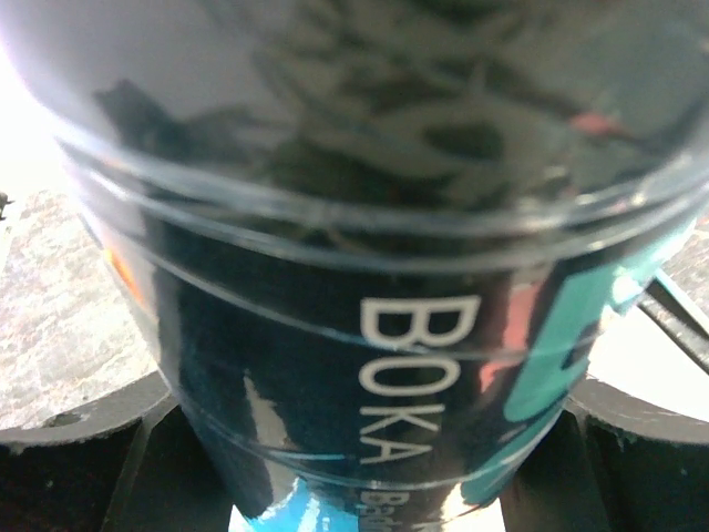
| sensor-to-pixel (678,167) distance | 4.4 centimeters |
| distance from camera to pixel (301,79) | 3.8 centimeters |
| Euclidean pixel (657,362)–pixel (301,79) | 42.5 centimeters |
